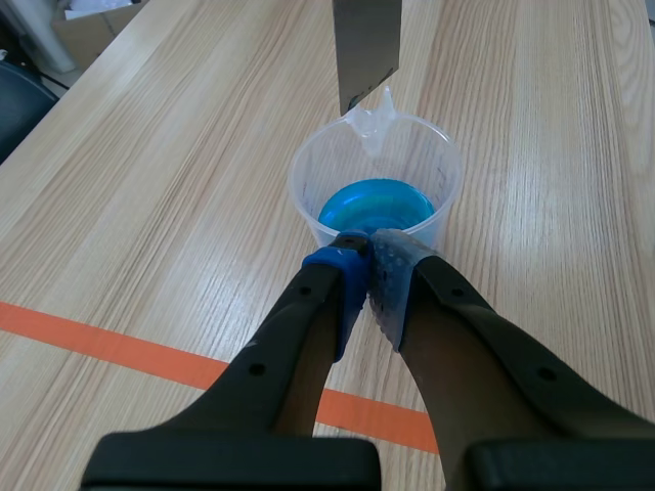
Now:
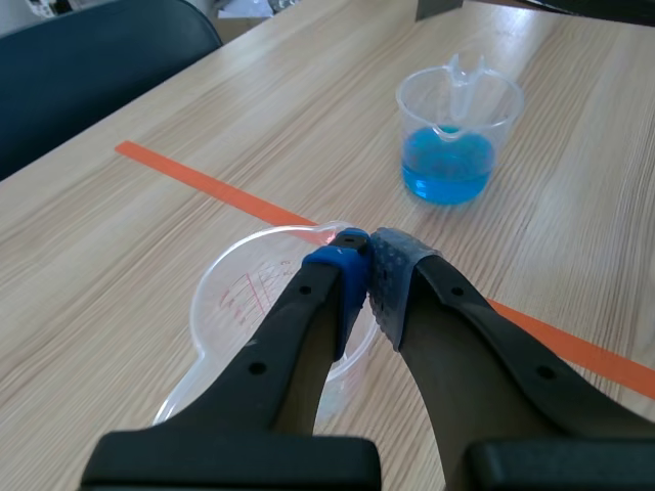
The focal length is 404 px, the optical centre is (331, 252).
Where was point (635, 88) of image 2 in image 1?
[558, 54]
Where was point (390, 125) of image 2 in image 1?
hidden
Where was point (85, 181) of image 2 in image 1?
out of view
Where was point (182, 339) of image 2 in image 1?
out of view
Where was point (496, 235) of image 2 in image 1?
hidden
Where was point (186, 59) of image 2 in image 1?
[14, 130]
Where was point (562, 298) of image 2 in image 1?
hidden
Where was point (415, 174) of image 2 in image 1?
hidden
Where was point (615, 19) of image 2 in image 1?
out of view
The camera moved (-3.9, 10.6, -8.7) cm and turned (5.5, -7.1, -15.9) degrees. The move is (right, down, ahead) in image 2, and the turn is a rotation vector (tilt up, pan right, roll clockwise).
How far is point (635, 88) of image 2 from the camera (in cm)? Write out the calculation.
Same point in image 1: (558, 54)
Lens distortion: small
With the camera's turn undone = (558, 54) rotated by (-5.5, 7.1, 15.9) degrees = (663, 164)
Parallax in y = 164 − 88 = 76 px
Pixels from centre = 164 − 252 = -88 px
Depth = (focal length × move down − pixels from centre × move ahead) ÷ parallax = (404 × 10.6 − (-88) × (-8.7)) ÷ 76 = (4282.4 − 765.6) ÷ 76 = 3516.8 ÷ 76 = 46.3 cm
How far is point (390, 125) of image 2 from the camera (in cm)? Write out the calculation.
Same point in image 1: hidden, so can't triangulate
Depth by eye ≈ 44.1 cm
